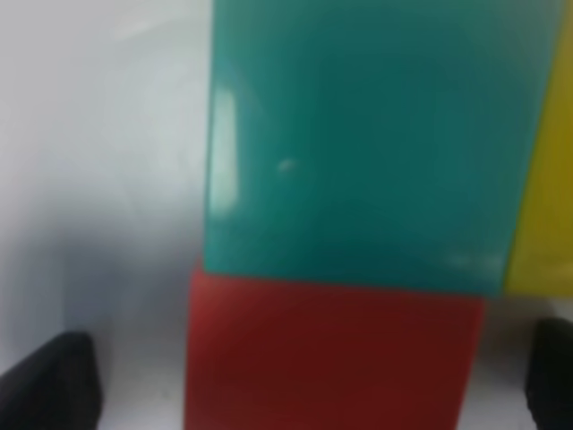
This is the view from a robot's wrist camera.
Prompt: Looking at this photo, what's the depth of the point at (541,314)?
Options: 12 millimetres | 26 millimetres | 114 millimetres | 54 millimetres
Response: 114 millimetres

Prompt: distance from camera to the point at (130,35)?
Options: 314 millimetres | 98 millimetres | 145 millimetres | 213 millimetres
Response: 98 millimetres

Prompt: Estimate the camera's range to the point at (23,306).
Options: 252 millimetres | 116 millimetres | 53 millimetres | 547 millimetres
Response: 116 millimetres

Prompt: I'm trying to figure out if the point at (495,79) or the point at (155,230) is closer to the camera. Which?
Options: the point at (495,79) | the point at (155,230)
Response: the point at (495,79)

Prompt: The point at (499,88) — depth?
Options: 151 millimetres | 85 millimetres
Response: 85 millimetres

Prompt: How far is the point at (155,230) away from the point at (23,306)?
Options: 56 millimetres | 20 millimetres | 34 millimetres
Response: 34 millimetres

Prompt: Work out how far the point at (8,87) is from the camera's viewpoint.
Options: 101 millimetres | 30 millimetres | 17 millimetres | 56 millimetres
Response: 101 millimetres

